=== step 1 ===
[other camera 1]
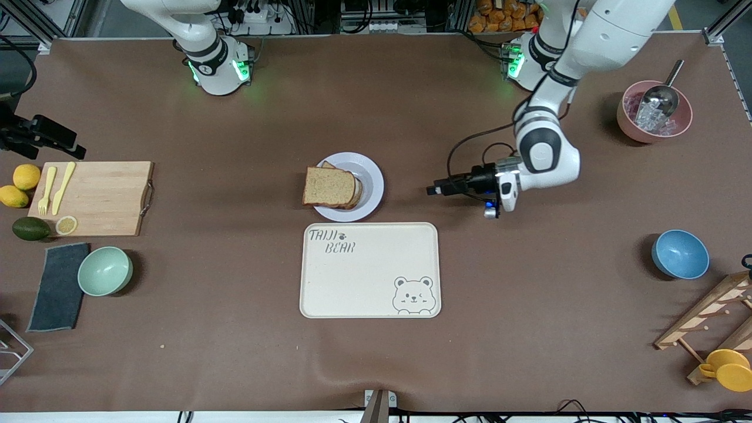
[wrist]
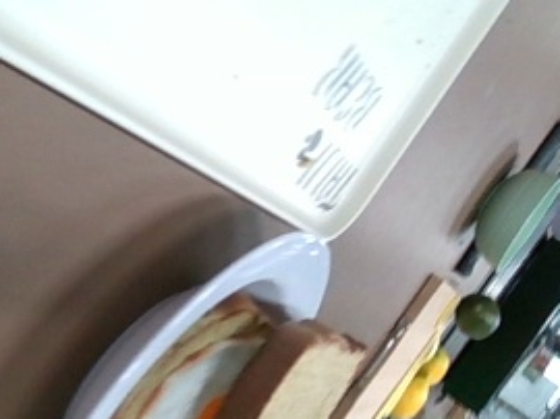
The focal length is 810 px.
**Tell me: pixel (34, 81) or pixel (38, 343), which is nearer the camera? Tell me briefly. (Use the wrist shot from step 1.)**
From the camera's viewpoint, the closer of pixel (34, 81) and pixel (38, 343) is pixel (34, 81).

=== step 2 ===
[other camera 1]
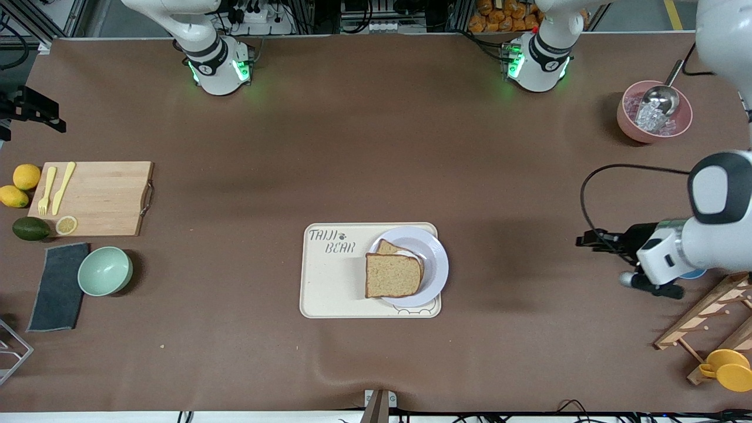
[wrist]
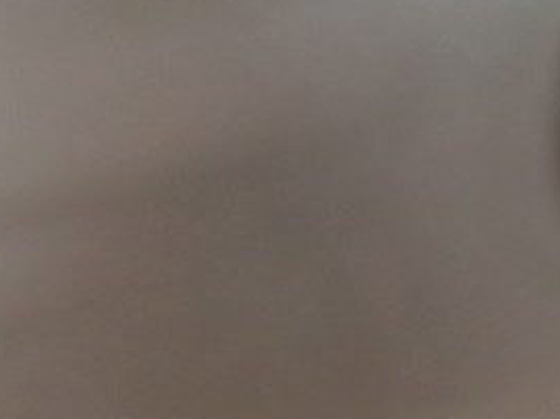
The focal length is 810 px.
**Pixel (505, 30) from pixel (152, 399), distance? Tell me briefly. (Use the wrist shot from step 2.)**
The vector from pixel (505, 30) to pixel (152, 399) has a length of 258 millimetres.

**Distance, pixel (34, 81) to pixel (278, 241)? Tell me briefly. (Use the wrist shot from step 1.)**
The straight-line distance between pixel (34, 81) and pixel (278, 241) is 154 millimetres.

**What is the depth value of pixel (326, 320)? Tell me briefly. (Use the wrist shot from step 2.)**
From the lens, pixel (326, 320) is about 420 millimetres away.

